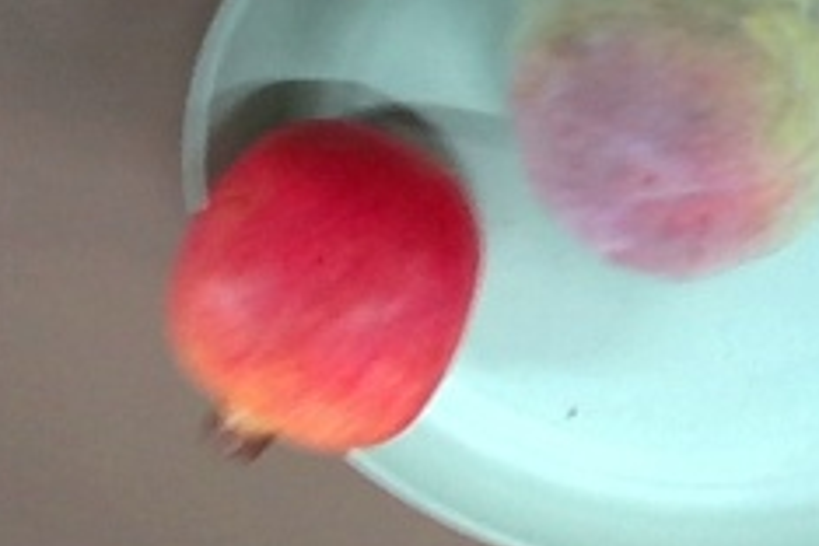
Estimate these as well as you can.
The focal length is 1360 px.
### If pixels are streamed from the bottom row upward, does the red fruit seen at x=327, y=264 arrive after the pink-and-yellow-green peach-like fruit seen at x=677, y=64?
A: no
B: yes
A: no

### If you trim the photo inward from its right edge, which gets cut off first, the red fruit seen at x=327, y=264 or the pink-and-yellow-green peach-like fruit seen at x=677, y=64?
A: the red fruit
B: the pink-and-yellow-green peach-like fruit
B: the pink-and-yellow-green peach-like fruit

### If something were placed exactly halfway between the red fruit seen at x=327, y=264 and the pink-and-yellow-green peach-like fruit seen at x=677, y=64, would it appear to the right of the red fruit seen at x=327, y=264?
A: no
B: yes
B: yes

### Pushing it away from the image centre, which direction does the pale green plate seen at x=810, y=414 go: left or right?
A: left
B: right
B: right

